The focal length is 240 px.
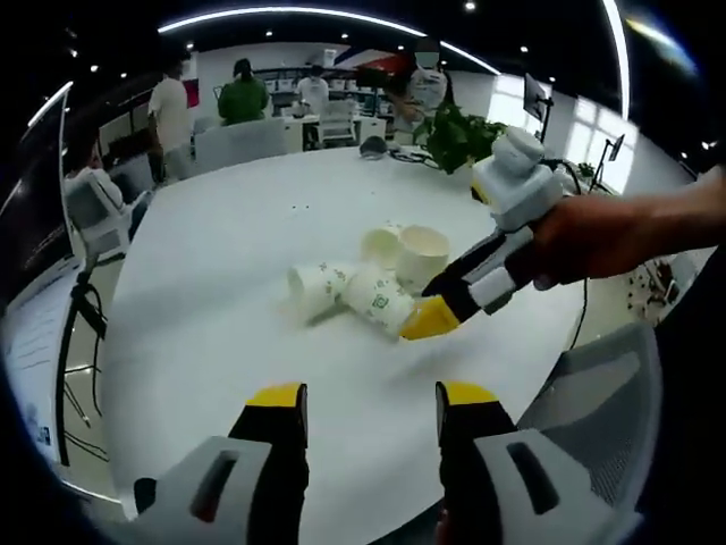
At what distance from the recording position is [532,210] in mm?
155

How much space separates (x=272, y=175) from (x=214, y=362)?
2.298ft

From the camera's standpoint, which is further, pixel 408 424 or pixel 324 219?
pixel 324 219

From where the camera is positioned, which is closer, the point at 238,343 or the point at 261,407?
the point at 261,407

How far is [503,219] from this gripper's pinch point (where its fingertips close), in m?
0.15

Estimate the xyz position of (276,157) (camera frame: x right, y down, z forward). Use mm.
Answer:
(-426, -532, 956)

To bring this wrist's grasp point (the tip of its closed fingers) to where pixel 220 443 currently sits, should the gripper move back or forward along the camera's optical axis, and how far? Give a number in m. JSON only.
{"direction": "back", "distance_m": 0.075}

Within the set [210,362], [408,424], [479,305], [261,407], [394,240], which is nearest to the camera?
[261,407]

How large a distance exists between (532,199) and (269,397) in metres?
0.21

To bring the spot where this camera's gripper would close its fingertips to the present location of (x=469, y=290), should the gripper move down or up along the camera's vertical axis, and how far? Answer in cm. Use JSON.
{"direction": "up", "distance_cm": 3.7}

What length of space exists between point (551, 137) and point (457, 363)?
547.7cm

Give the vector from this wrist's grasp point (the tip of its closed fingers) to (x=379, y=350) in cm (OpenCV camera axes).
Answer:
(1.6, 4.9, 17.3)

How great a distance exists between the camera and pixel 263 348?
0.28m

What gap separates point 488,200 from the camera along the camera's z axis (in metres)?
0.18

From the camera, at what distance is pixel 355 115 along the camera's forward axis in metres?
2.84

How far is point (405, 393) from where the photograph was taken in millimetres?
254

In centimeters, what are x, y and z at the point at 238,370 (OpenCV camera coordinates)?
(-16.2, 12.2, 25.0)

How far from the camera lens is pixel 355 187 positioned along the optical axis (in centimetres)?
69.2

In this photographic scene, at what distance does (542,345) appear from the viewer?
1.011 ft

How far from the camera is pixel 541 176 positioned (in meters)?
0.14

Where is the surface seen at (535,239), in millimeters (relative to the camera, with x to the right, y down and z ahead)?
(131, -27, 154)

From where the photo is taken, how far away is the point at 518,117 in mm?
3735

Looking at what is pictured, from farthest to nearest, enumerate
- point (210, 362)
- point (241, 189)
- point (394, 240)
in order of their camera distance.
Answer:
point (241, 189), point (394, 240), point (210, 362)

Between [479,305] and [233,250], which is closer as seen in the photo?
[479,305]

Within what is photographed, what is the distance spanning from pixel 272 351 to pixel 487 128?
87.9cm

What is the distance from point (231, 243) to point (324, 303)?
0.29 m

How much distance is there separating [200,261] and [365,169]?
2.188ft
